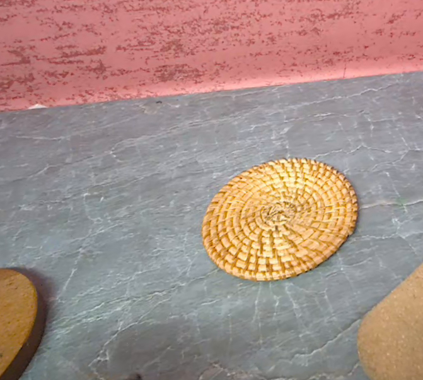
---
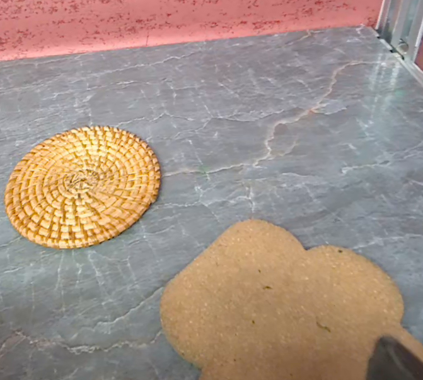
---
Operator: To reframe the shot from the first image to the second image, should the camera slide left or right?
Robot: right
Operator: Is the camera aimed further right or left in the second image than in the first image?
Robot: right
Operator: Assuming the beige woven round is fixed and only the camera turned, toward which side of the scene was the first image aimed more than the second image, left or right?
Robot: left
